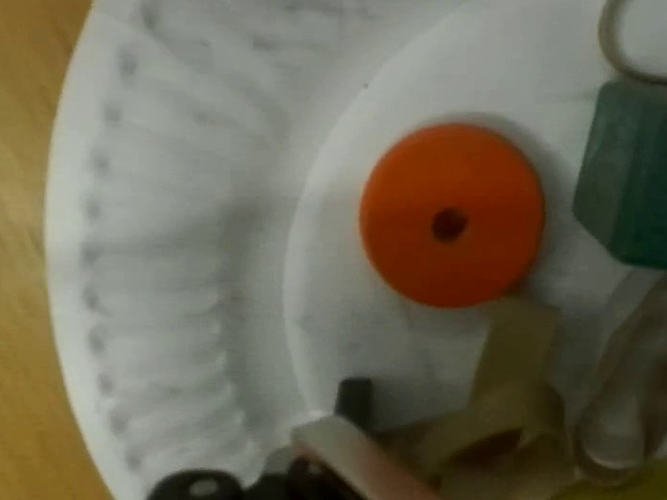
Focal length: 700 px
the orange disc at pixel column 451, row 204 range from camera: 14.4 cm.
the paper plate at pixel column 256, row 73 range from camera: 13.6 cm.
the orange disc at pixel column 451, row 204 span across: 3.8 cm.
